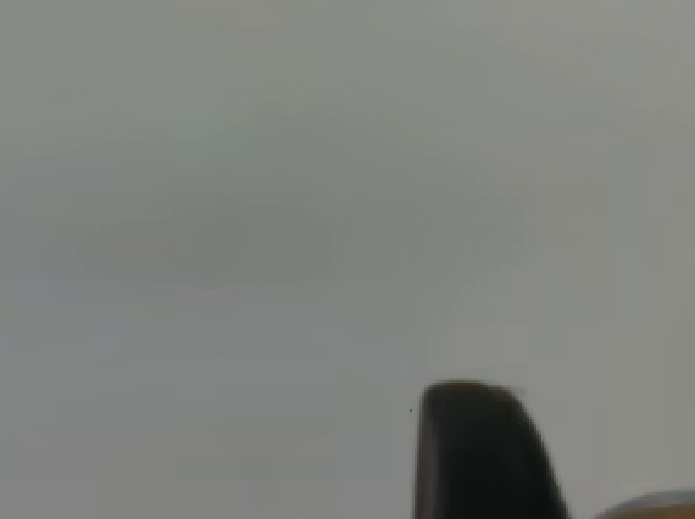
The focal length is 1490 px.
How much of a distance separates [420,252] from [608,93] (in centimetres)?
8.3

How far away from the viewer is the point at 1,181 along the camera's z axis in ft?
1.553

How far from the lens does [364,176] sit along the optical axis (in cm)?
48.1

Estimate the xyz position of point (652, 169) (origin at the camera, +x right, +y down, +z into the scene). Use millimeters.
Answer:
(96, -29, 487)

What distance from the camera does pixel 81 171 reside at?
0.476 metres

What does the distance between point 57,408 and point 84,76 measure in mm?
113

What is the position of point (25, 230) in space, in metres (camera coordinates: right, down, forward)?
(-0.102, -0.009, 0.469)

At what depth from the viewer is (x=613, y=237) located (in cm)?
47.9

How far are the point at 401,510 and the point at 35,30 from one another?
198 millimetres

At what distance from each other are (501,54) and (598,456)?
0.134 metres

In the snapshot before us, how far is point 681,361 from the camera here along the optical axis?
0.467m

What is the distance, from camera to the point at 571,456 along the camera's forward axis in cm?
45.5

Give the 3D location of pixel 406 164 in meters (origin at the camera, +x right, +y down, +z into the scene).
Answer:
(0.019, -0.031, 0.483)

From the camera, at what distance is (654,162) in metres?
0.488

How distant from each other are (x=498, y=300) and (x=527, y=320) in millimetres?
10

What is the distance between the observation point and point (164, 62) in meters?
0.491

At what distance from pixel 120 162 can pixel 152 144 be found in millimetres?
12

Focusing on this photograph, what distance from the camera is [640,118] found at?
1.617ft
